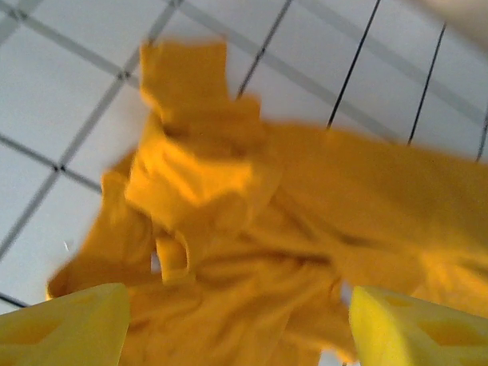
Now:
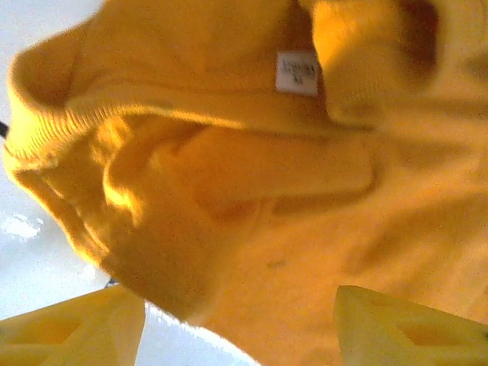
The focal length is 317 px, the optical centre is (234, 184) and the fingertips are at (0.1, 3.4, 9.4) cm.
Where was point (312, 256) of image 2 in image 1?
[190, 343]
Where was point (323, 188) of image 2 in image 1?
[178, 308]
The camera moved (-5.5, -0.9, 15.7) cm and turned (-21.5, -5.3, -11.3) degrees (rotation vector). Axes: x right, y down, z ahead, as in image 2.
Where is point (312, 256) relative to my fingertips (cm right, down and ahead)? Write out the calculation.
Same point in image 1: (190, 343)
Lens distortion: small
Without the rotation = (190, 343) rotated by (21.5, 5.3, 11.3) degrees = (207, 205)
Parallax in x = 207 − 312 = -105 px
Pixels from centre = 207 − 234 = -27 px
Depth = (focal length × move right − pixels from centre × move ahead) ÷ parallax = (317 × (-5.5) − (-27) × 15.7) ÷ (-105) = (-1743.5 − (-423.9)) ÷ (-105) = -1319.6 ÷ (-105) = 12.6 cm
Right of the camera = (x − centre x) × depth ÷ focal length = (312 − 234) × 12.6 ÷ 317 = 3.1 cm
Down from the camera = (y − centre y) × depth ÷ focal length = (256 − 184) × 12.6 ÷ 317 = 2.9 cm
From the fingertips = (right, down, depth) − fingertips = (3.1, 2.9, 12.6) − (0.1, 3.4, 9.4) = (3.0, -0.5, 3.2) cm
Between the fingers? no
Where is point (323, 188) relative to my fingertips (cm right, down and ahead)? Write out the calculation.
Same point in image 1: (178, 308)
Lens distortion: small
Without the rotation = (178, 308) rotated by (21.5, 5.3, 11.3) degrees = (200, 174)
Parallax in x = 200 − 323 = -123 px
Pixels from centre = 200 − 234 = -34 px
Depth = (focal length × move right − pixels from centre × move ahead) ÷ parallax = (317 × (-5.5) − (-34) × 15.7) ÷ (-123) = (-1743.5 − (-533.8)) ÷ (-123) = -1209.7 ÷ (-123) = 9.8 cm
Right of the camera = (x − centre x) × depth ÷ focal length = (323 − 234) × 9.8 ÷ 317 = 2.8 cm
Down from the camera = (y − centre y) × depth ÷ focal length = (188 − 184) × 9.8 ÷ 317 = 0.1 cm
From the fingertips = (right, down, depth) − fingertips = (2.8, 0.1, 9.8) − (0.1, 3.4, 9.4) = (2.7, -3.3, 0.4) cm
Between the fingers? no
